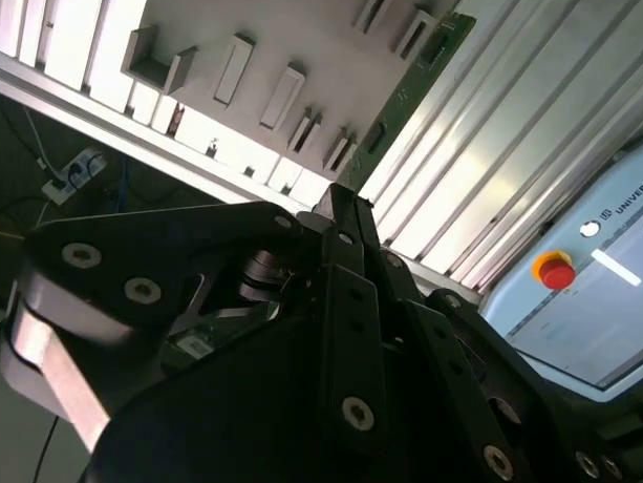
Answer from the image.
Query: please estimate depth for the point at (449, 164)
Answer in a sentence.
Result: The point at (449, 164) is at a depth of 390 millimetres.
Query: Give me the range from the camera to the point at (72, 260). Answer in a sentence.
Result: From the lens, the point at (72, 260) is about 72 millimetres away.
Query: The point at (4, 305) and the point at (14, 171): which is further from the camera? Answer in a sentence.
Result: Checking the point at (4, 305) against the point at (14, 171), the farther from the camera turns out to be the point at (4, 305).
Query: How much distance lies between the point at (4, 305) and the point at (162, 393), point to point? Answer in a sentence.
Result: The vector from the point at (4, 305) to the point at (162, 393) has a length of 1977 millimetres.
